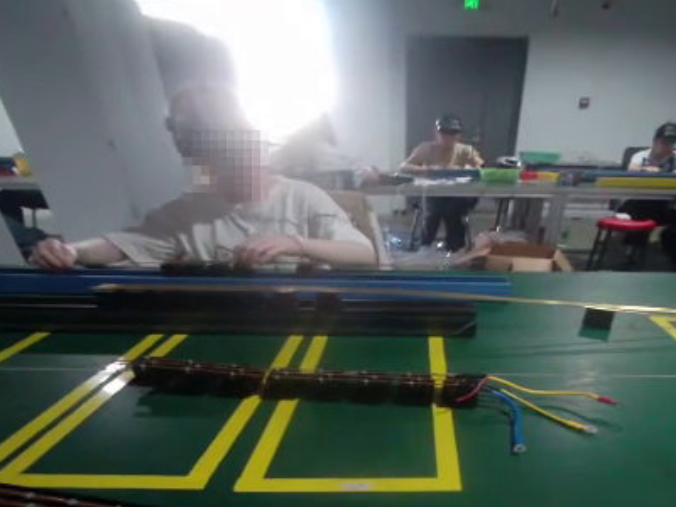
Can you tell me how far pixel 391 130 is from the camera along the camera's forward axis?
5721 millimetres

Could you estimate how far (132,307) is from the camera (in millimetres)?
846

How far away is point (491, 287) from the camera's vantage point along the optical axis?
3.092 ft

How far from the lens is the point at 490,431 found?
491mm

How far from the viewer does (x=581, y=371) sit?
636mm

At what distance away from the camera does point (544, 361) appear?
2.212ft

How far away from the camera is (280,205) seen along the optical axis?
1.35 meters

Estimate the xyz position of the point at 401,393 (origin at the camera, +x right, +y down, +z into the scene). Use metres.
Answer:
(0.071, 0.206, 0.580)

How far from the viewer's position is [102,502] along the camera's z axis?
0.37 m

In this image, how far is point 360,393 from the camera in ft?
1.93

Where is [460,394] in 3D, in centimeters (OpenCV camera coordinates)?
(13.6, 20.2, 55.5)
